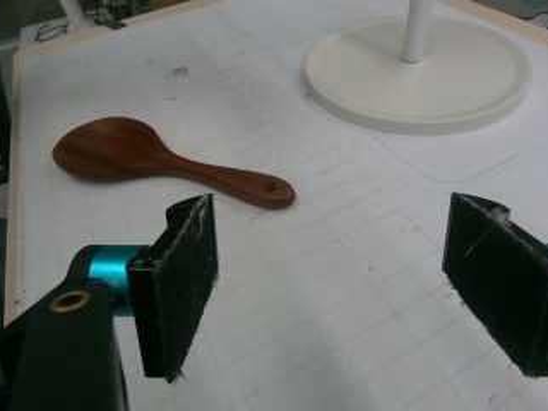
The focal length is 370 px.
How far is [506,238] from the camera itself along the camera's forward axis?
7.5cm

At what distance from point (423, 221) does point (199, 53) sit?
1.106ft

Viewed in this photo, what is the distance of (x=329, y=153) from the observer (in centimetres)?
29.2

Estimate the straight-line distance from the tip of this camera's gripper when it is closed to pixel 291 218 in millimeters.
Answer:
140

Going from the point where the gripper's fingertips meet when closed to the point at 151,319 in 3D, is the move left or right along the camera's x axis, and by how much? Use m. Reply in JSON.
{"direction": "left", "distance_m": 0.037}

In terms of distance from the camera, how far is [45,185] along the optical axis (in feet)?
1.022

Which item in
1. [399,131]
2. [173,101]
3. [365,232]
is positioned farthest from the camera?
[173,101]

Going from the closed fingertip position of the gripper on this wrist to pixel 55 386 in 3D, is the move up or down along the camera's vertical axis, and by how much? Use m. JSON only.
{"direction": "down", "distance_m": 0.016}

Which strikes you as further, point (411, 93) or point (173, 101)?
point (173, 101)

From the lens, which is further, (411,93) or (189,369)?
(411,93)

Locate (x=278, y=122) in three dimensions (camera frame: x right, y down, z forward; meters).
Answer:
(0.004, -0.073, 0.329)

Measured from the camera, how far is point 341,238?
23.4cm

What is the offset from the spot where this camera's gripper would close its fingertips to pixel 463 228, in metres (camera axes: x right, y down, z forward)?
(0.033, 0.000, -0.020)

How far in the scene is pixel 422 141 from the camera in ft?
0.941

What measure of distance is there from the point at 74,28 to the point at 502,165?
2.395m

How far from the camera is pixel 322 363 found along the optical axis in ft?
0.607

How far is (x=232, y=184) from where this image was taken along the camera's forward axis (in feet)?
0.863

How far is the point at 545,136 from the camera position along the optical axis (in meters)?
0.273

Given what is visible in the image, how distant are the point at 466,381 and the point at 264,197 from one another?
0.506ft

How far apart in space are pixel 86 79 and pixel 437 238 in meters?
0.413

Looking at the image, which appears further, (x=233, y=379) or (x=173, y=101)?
(x=173, y=101)

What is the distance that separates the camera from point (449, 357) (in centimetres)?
17.8

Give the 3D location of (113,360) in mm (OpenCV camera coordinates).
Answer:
(-22, 21, 52)

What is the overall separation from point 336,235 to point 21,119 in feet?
1.162

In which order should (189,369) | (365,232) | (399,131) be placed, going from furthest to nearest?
1. (399,131)
2. (365,232)
3. (189,369)

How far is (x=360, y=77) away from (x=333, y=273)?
0.205 meters

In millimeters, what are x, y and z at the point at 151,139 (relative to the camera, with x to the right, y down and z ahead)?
(-101, -55, 314)
